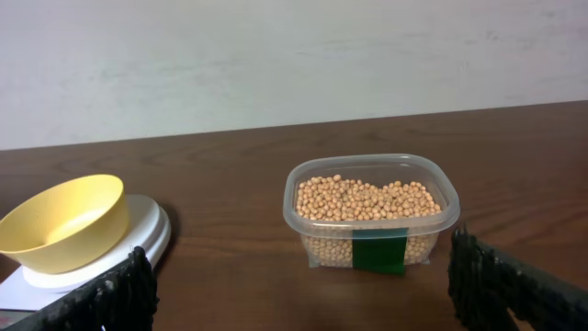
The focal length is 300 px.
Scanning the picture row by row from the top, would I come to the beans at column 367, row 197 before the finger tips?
yes
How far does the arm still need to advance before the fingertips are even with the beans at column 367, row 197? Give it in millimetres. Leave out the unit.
186
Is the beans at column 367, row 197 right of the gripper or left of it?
right
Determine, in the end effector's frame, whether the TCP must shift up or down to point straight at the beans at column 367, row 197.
down
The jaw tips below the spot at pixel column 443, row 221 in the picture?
yes
